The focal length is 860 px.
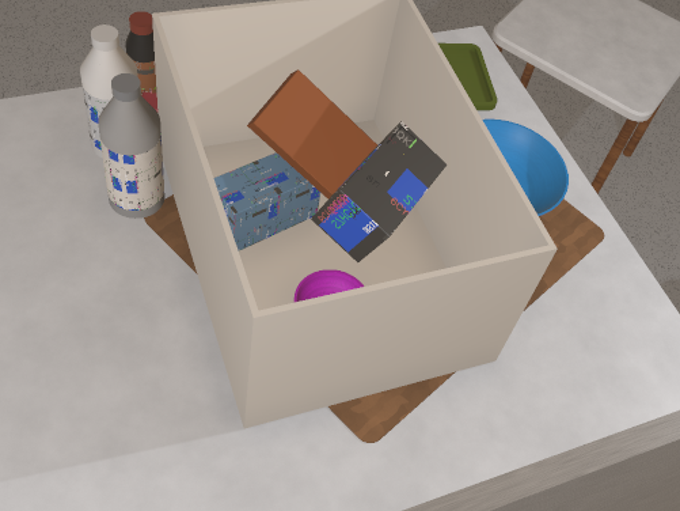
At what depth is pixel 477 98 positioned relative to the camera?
4.096ft

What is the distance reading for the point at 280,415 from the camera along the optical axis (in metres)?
0.91

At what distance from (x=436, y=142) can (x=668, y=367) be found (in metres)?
0.39

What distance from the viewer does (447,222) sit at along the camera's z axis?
3.382 ft

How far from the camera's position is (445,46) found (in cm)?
129.8

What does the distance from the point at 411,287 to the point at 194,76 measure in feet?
1.36

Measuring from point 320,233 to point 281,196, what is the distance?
9.0 centimetres

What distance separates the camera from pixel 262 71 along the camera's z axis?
1.05m

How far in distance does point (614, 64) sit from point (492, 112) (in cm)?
99.4

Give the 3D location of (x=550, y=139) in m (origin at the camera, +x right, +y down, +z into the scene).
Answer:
(0.302, -0.167, 1.225)

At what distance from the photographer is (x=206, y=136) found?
43.84 inches

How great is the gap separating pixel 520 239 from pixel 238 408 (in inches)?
13.56

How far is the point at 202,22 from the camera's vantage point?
3.163 feet

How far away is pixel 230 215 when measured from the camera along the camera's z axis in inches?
38.75

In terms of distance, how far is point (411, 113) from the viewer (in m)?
1.07

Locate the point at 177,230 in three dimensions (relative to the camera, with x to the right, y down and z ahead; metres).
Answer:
(-0.196, -0.030, 1.047)

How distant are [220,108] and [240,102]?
26 mm

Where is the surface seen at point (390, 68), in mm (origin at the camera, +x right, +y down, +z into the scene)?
(65, -240, 1103)
